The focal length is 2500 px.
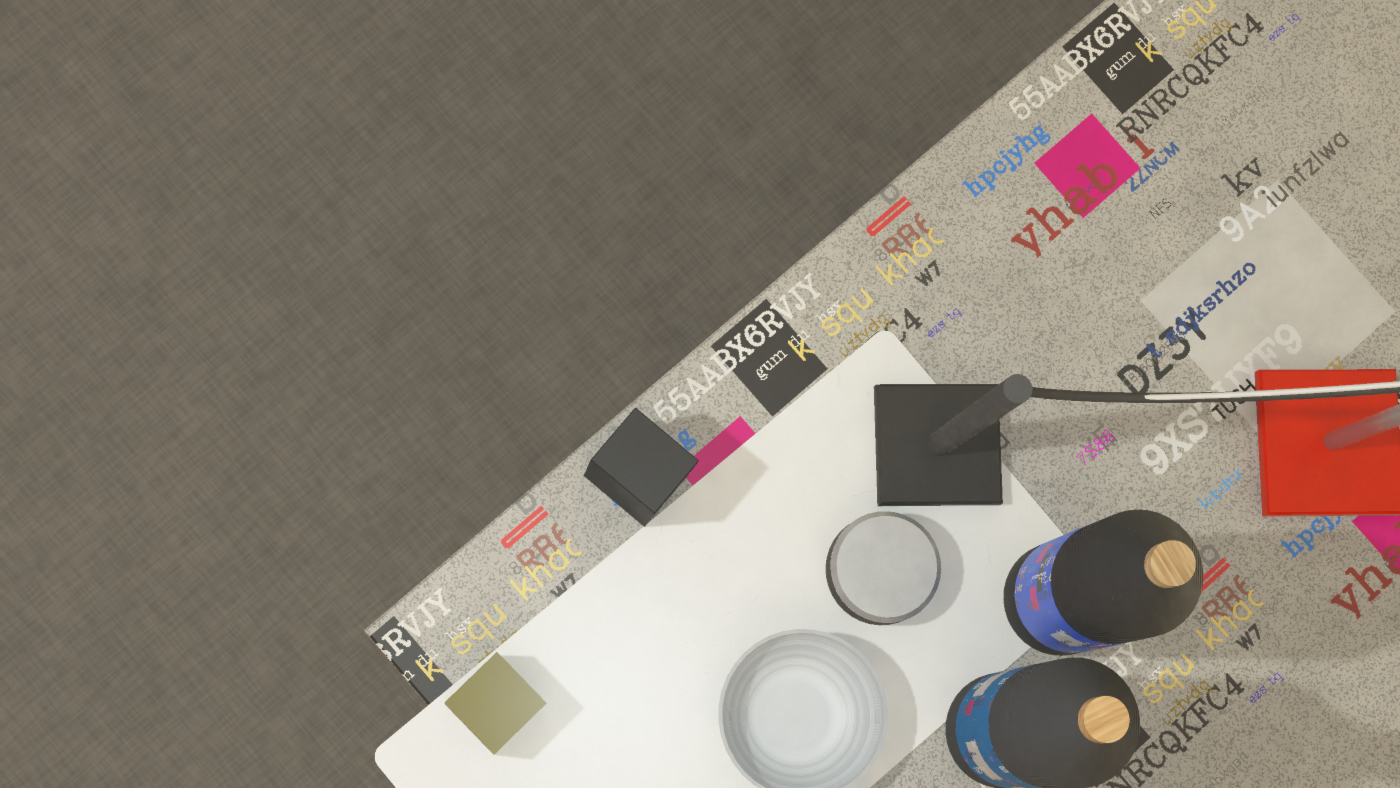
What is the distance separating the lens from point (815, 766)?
74.44 inches

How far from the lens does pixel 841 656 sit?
1.892 metres

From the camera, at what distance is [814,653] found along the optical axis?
74.70 inches

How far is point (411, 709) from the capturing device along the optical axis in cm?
253.0

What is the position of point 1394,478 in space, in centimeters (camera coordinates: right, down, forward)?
(54.5, 6.6, 196.3)

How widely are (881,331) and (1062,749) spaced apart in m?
0.428

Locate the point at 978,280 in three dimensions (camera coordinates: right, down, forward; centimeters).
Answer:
(22.0, -9.0, 197.2)

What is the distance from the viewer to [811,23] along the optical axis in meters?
2.684

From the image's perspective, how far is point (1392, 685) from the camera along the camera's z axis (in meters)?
1.954

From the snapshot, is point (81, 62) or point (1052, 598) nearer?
point (1052, 598)

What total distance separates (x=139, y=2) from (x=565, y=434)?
636 mm

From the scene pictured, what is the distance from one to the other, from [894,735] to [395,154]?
991 millimetres

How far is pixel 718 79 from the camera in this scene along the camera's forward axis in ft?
8.741

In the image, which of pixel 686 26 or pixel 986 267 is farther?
pixel 686 26

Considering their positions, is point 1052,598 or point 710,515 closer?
point 1052,598

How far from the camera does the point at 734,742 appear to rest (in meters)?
1.875

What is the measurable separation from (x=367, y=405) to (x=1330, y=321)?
102.6cm
